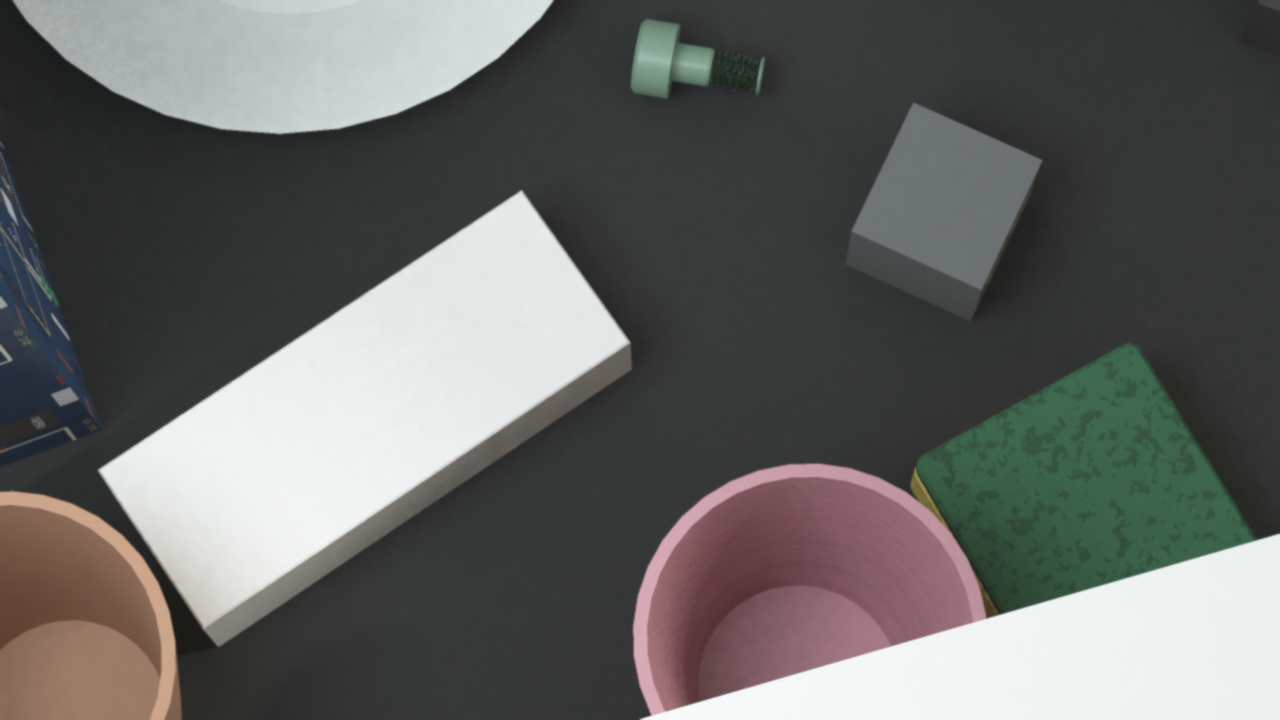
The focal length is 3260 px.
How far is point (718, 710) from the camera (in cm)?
37.6
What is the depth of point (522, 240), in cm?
79.7
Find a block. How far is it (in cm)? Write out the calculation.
Location: (942, 211)
Endpoints: (905, 291), (977, 132)
Size in the image = √((977 - 905)² + (291 - 132)²) = 175 px
True size ≈ 4.5 cm
Distance from the camera = focal length × true size / size in the image = 3260 × 4.5 / 175 = 83.8 cm
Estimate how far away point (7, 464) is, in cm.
81.1
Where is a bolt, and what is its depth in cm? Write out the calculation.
Location: (686, 63)
Endpoints: (635, 55), (762, 76)
Size in the image = √((762 - 635)² + (76 - 55)²) = 129 px
True size ≈ 3.3 cm
Distance from the camera = focal length × true size / size in the image = 3260 × 3.3 / 129 = 83.4 cm
